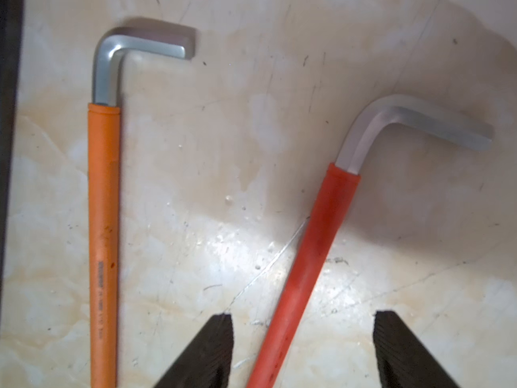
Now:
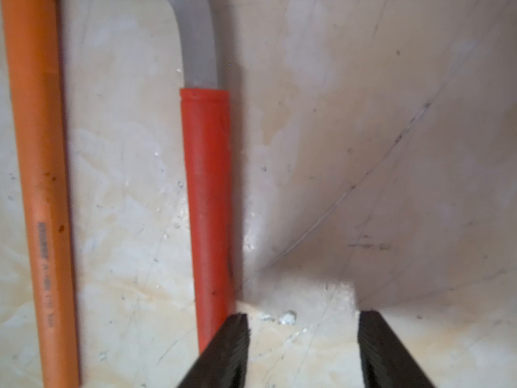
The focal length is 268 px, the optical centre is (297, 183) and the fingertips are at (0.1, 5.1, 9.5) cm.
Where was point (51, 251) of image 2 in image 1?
[105, 282]
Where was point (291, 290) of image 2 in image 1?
[273, 299]
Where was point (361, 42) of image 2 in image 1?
[301, 117]
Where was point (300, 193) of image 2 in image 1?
[271, 224]
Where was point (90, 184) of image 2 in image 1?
[124, 228]
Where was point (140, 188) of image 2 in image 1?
[158, 228]
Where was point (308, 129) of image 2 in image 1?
[271, 178]
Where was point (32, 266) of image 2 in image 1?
[91, 294]
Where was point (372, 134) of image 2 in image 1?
[317, 178]
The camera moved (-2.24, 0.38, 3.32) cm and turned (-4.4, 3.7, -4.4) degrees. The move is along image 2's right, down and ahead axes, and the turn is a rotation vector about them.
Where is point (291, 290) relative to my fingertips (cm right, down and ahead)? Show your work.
Same point in image 1: (273, 299)
Lens distortion: small
Corrected for the turn = (273, 299) rotated by (4.4, -3.7, 4.4) degrees = (248, 273)
Disparity in x = 248 - 291 = -43 px
Pixels from centre = 248 - 297 = -49 px
Depth = (focal length · move right - pixels from centre · move ahead) / disparity = (268 · (-2.24) - (-49) · 3.32) / (-43) = (-600.32 - (-162.68)) / (-43) = -437.64 / (-43) = 10.2 cm
Right of the camera ≈ -0.2 cm
Down from the camera ≈ 3.8 cm
Offset = (right, down, depth) - fingertips = (-0.2, 3.8, 10.2) - (0.1, 5.1, 9.5) = (-0.3, -1.3, 0.7) cm
Between the fingers? maybe
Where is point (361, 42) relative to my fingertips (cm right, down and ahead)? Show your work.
Same point in image 1: (301, 117)
Lens distortion: small
Corrected for the turn = (301, 117) rotated by (4.4, -3.7, 4.4) degrees = (290, 95)
Disparity in x = 290 - 361 = -71 px
Pixels from centre = 290 - 297 = -7 px
Depth = (focal length · move right - pixels from centre · move ahead) / disparity = (268 · (-2.24) - (-7) · 3.32) / (-71) = (-600.32 - (-23.24)) / (-71) = -577.08 / (-71) = 8.1 cm
Right of the camera ≈ 1.9 cm
Down from the camera ≈ -4.0 cm
Offset = (right, down, depth) - fingertips = (1.9, -4.0, 8.1) - (0.1, 5.1, 9.5) = (1.8, -9.1, -1.4) cm
Between the fingers? no
